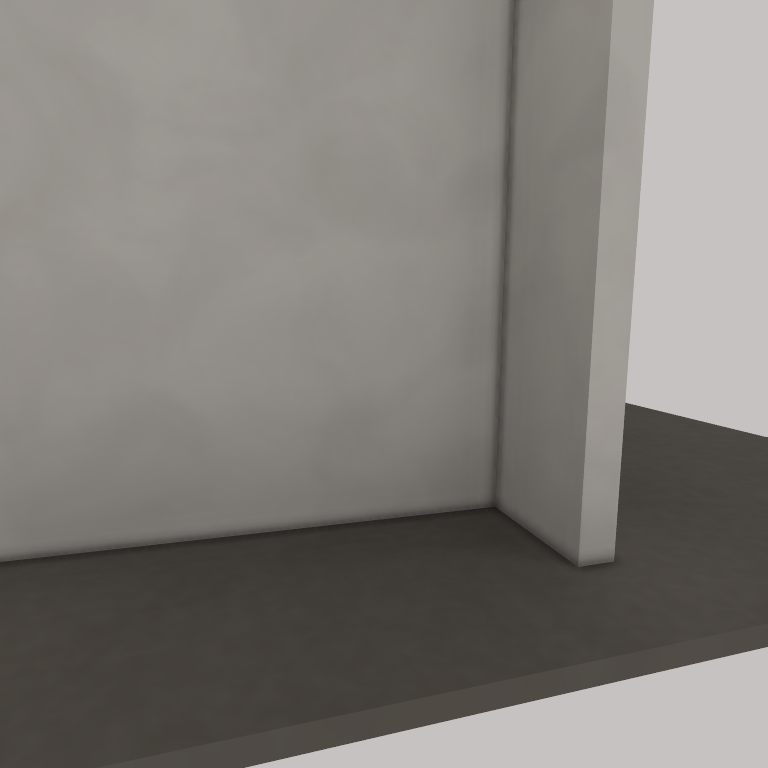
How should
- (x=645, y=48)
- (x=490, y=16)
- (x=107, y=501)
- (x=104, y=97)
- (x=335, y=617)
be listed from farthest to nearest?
(x=490, y=16) > (x=107, y=501) > (x=104, y=97) > (x=645, y=48) > (x=335, y=617)

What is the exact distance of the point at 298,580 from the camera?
3.980ft

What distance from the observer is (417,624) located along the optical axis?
1.050 m

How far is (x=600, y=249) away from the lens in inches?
46.54

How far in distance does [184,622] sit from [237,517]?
0.401 m

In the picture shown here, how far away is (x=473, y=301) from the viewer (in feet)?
5.078

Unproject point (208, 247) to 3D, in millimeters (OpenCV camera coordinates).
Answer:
(-421, -328, 1325)

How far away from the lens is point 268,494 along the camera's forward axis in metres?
1.454

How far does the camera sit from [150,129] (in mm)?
1254

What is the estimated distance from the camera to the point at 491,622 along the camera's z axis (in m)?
1.059

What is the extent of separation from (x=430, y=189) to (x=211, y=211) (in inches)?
22.25

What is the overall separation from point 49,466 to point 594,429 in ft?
4.135

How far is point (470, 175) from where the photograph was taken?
1.493m

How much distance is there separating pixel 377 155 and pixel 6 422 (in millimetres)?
1087

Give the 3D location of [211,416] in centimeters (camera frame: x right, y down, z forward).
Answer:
(-43.2, 8.1, 138.3)

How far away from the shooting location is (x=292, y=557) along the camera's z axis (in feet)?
4.338

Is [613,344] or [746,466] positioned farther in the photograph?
[746,466]

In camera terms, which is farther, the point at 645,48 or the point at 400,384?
the point at 400,384

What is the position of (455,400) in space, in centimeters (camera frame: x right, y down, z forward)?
(20.4, 4.7, 157.5)

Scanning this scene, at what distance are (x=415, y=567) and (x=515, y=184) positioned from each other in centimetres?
102.4

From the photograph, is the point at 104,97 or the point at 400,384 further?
the point at 400,384

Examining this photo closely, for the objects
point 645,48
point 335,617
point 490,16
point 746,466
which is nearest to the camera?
point 335,617

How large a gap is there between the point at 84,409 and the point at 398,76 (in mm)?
1124
